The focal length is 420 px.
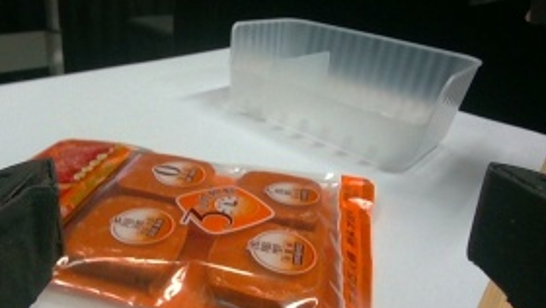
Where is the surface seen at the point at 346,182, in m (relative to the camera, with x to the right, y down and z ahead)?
(0.055, 0.022, 0.334)

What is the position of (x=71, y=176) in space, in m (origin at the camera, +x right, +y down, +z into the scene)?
(-0.146, 0.016, 0.292)

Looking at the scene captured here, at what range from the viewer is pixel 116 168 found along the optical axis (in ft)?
0.97

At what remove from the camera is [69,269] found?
0.665 ft

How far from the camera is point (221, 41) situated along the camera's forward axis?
5.143 feet

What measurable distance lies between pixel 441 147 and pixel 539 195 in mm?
416

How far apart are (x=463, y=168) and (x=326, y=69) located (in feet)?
0.66

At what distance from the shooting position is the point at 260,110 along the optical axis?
46.4 cm

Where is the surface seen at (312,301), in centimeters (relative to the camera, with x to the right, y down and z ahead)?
(1.9, 7.1, 20.6)

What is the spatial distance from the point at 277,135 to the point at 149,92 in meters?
0.18

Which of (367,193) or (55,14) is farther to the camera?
(55,14)

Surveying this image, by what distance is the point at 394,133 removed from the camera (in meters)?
0.38

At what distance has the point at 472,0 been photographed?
0.38 m

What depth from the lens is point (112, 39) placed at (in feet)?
8.16

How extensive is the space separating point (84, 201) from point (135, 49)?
8.523ft

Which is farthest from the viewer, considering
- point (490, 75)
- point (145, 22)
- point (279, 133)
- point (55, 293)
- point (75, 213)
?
point (145, 22)

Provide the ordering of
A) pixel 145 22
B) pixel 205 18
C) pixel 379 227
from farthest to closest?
pixel 145 22 → pixel 205 18 → pixel 379 227

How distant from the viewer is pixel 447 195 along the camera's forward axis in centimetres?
37.5

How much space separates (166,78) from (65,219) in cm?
36.0

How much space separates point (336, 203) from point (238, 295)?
4.68 inches

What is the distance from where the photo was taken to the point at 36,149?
0.34 meters

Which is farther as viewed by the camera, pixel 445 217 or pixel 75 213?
pixel 445 217

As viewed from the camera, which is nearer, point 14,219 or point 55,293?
point 14,219
